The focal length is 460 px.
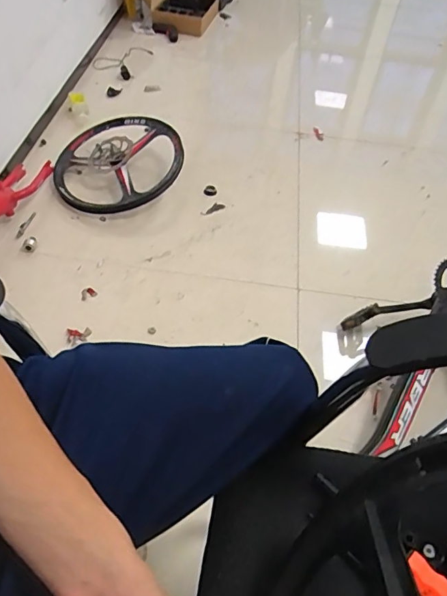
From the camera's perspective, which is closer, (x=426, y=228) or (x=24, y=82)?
(x=24, y=82)

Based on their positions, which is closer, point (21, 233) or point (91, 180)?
point (21, 233)

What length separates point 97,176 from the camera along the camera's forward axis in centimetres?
147.1

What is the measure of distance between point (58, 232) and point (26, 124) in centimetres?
48.9

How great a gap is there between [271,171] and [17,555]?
1.458 metres

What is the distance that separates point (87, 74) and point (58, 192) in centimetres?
79.3

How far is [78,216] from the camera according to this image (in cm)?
138.2

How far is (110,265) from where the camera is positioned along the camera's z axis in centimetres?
126.0

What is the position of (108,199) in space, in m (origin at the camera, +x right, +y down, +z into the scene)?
(-0.360, -0.309, 1.437)

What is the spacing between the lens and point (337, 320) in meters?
1.211

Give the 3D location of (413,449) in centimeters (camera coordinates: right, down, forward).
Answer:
(15.0, 11.9, 37.2)

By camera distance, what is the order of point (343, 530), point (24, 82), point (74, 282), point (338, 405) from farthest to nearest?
point (24, 82)
point (74, 282)
point (338, 405)
point (343, 530)

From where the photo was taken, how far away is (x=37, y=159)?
5.060 ft

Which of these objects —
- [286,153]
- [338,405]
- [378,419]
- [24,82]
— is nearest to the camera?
[338,405]

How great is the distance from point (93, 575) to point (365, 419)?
85.6cm

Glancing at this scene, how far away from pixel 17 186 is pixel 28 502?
1.348 meters

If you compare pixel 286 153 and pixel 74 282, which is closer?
pixel 74 282

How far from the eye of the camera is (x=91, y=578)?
305 mm

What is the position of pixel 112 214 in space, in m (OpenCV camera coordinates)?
(-0.327, -0.247, 1.352)

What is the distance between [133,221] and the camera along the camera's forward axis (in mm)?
1438

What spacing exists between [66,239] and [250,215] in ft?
1.893

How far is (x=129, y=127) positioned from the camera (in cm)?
153.5

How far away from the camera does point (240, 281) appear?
1266mm
